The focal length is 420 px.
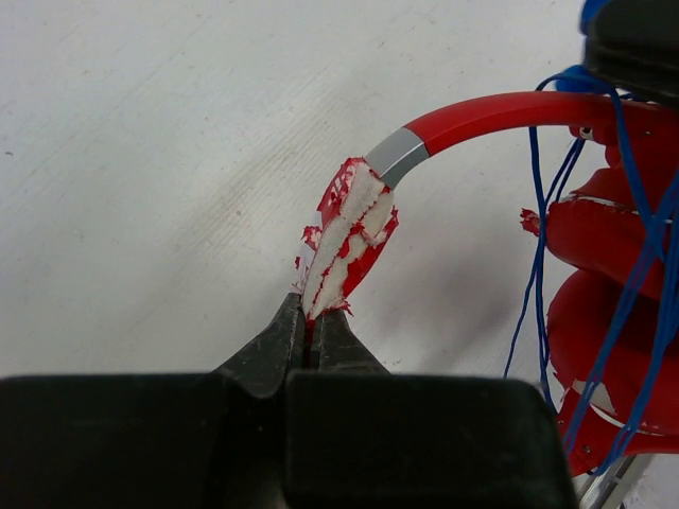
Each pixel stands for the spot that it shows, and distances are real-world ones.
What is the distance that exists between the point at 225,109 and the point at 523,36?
0.697 feet

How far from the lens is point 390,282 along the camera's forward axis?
0.269 meters

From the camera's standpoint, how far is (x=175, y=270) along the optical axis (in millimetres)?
243

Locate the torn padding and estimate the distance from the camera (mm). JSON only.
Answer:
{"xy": [350, 239], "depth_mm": 115}

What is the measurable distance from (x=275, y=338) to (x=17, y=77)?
0.237m

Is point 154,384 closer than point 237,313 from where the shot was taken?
Yes

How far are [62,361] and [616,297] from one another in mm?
275

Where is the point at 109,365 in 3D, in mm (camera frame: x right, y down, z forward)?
(-127, 61, 236)

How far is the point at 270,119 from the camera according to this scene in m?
0.255

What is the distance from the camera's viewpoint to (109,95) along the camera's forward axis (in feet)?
0.778

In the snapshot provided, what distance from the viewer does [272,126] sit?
0.255 meters

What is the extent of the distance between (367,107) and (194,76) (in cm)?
10.7

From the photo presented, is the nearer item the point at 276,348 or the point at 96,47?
the point at 276,348

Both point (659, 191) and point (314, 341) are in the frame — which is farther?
point (659, 191)

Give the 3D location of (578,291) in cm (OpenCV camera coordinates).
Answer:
(10.3, 1.4, 17.3)

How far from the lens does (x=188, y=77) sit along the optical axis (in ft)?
0.805

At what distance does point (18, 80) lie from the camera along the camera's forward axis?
22.8cm

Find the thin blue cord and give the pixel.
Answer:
[535,271]

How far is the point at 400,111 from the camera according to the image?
271 millimetres
